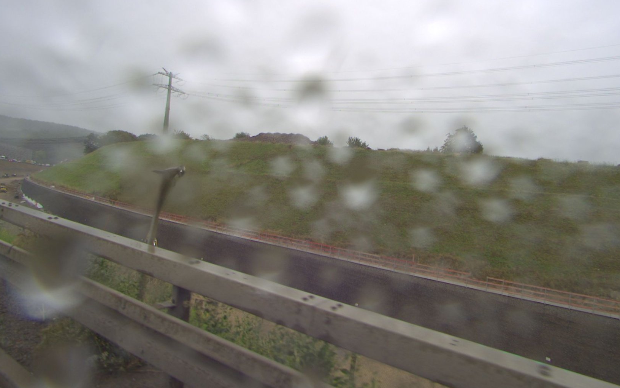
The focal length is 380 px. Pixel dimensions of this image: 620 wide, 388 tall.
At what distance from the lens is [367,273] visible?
44.4 metres

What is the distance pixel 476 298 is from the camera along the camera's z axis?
37023mm

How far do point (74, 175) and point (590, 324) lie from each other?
40299mm

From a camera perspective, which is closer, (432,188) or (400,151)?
(432,188)

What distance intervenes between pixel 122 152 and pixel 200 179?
631mm

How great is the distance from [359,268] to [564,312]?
818 inches

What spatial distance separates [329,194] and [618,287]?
1569 inches

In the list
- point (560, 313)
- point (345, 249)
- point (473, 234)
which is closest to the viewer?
point (560, 313)

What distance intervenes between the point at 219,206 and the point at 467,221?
4932cm

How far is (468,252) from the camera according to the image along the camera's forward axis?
42.8 meters

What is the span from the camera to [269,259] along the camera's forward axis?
53.6 m

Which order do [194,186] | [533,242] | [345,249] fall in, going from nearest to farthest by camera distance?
[194,186] < [533,242] < [345,249]

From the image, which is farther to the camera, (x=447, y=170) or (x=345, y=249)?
(x=447, y=170)

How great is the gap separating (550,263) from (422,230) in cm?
1461

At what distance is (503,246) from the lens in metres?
42.2

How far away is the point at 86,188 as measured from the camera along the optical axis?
2.82 metres

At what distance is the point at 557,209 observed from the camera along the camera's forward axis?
4505 cm

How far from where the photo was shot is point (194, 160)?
11.1 feet

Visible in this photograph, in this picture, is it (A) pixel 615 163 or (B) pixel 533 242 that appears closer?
(B) pixel 533 242

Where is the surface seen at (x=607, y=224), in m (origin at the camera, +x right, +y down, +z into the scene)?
(33.15, 3.24, 40.90)

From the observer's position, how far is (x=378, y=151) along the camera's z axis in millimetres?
75746

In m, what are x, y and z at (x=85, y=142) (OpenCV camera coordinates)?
(-1.65, -0.37, 2.80)

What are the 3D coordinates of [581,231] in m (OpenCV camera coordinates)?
(30.33, 4.00, 41.11)
